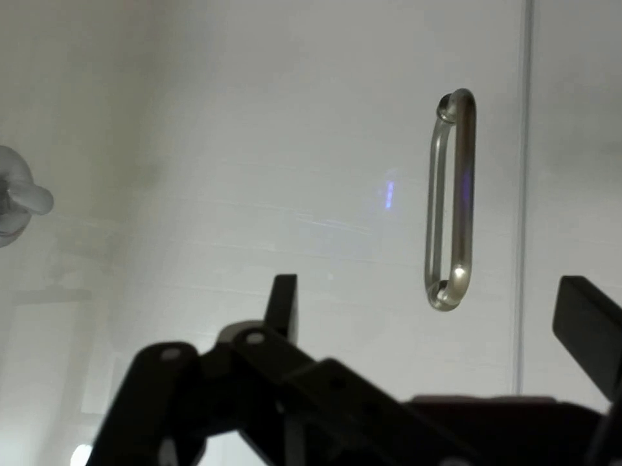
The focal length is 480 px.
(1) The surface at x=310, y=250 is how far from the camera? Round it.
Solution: about 115 cm
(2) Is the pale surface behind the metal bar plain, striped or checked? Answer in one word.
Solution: Plain
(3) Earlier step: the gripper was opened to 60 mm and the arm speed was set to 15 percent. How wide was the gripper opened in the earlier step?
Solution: 60 mm
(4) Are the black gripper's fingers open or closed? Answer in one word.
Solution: Open
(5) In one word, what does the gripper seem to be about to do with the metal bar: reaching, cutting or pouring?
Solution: Reaching
